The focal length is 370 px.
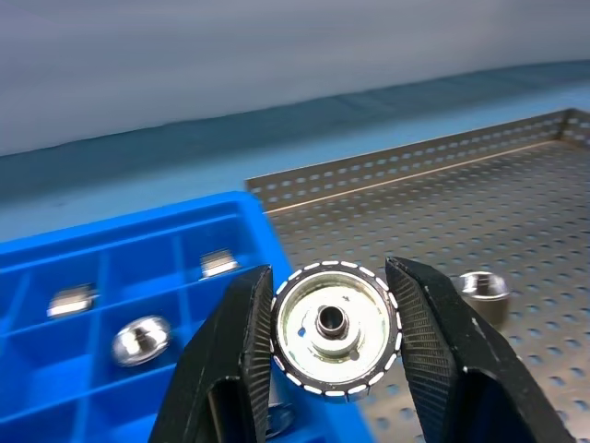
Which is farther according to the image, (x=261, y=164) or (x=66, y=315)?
(x=261, y=164)

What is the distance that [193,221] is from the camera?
0.29 meters

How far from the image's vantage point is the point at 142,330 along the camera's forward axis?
0.23 metres

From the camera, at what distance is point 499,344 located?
6.6cm

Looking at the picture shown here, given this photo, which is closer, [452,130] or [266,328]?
[266,328]

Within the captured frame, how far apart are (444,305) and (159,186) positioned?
0.41 meters

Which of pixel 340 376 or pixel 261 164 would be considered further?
pixel 261 164

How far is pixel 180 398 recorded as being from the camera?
6.1cm

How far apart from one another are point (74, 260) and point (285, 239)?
6.77 inches

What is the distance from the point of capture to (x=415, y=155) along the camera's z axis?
41.7cm

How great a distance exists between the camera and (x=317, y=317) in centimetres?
9.5

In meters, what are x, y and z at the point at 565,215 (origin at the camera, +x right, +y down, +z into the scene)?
(0.259, -0.010, 0.350)

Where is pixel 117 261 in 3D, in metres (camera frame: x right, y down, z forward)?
(-0.137, 0.027, 0.278)

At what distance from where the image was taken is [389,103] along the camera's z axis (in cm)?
57.7

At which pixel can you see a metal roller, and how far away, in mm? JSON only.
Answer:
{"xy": [336, 325], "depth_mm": 94}

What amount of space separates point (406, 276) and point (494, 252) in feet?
0.89

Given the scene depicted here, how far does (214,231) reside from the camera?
292mm
